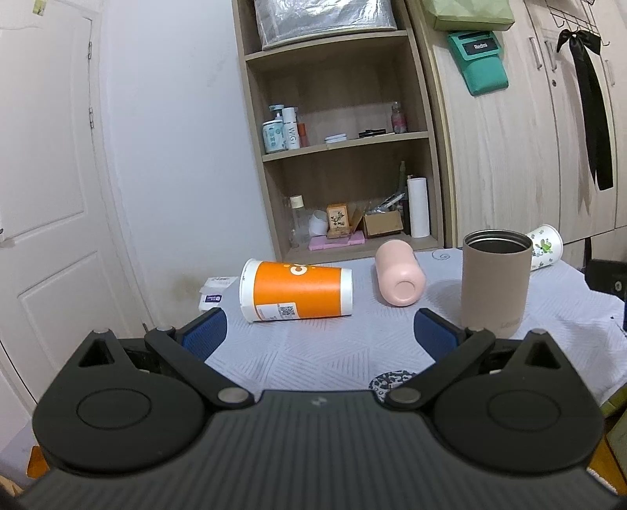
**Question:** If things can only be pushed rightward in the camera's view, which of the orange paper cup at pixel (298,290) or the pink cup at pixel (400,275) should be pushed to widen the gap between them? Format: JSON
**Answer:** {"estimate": "the pink cup"}

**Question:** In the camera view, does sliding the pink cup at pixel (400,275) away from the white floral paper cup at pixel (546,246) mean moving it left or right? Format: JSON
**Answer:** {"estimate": "left"}

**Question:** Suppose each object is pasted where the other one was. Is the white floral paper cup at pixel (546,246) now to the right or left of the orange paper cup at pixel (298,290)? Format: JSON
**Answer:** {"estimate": "left"}

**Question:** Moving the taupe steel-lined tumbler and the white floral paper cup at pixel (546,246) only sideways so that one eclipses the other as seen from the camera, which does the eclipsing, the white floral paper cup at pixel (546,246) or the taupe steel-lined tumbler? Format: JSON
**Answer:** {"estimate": "the taupe steel-lined tumbler"}

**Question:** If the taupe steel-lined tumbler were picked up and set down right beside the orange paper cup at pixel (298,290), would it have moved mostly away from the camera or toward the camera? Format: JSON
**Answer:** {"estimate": "away from the camera"}

